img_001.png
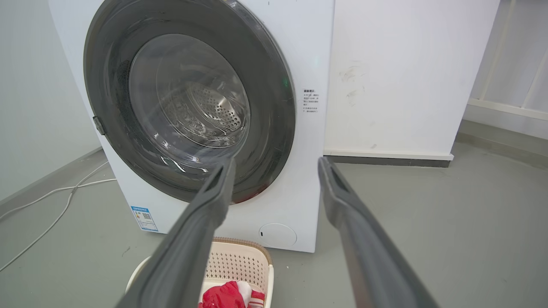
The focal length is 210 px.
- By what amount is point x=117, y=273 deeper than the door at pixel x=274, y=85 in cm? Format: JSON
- {"estimate_cm": 27.9}
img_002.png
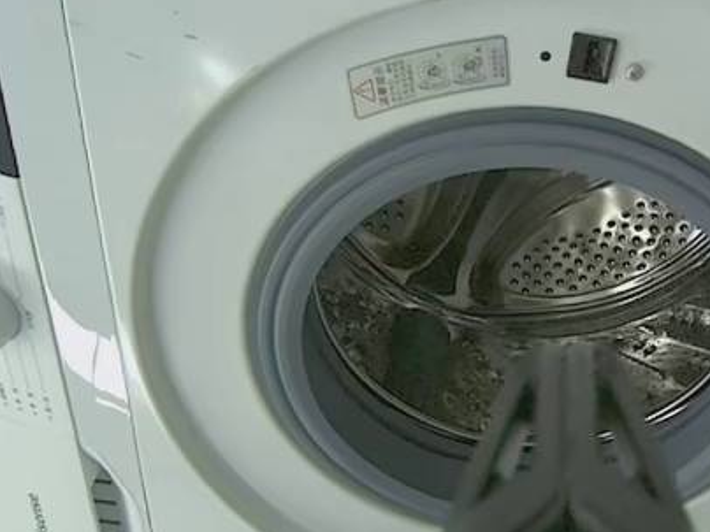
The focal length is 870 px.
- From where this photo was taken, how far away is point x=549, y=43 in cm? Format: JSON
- {"estimate_cm": 41.8}
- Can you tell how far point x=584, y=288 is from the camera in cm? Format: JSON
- {"estimate_cm": 93.5}
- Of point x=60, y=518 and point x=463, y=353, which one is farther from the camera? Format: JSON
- {"estimate": "point x=463, y=353"}
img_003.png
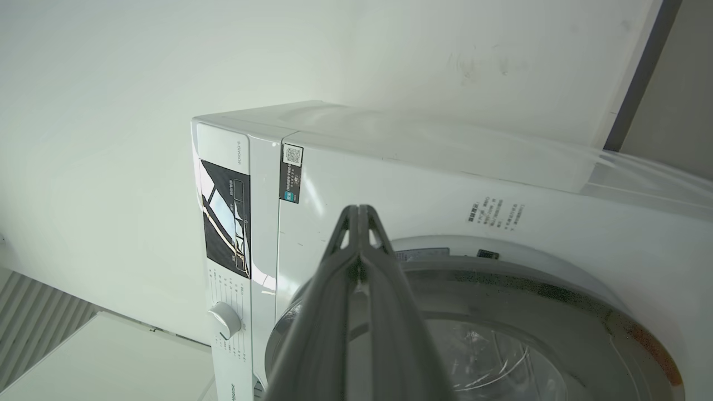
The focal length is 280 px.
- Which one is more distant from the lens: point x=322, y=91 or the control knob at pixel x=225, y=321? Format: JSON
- {"estimate": "point x=322, y=91"}
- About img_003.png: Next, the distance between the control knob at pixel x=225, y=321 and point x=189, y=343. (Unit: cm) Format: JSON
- {"estimate_cm": 145.7}
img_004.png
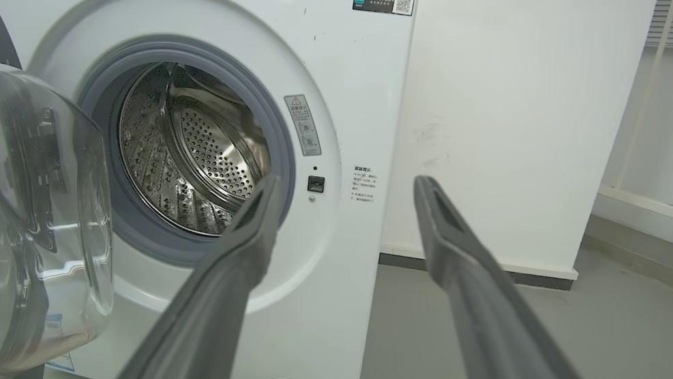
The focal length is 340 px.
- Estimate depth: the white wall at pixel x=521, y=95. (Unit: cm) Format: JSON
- {"estimate_cm": 91.4}
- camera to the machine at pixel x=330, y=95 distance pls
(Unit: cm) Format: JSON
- {"estimate_cm": 40.1}
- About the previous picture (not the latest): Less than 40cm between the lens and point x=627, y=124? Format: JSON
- {"estimate": false}
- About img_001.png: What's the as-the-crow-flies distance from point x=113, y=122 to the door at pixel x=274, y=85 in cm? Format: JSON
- {"estimate_cm": 42.1}
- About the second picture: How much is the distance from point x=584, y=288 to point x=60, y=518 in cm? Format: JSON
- {"estimate_cm": 55.1}
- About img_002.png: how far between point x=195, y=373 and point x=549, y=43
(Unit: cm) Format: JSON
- {"estimate_cm": 30.8}
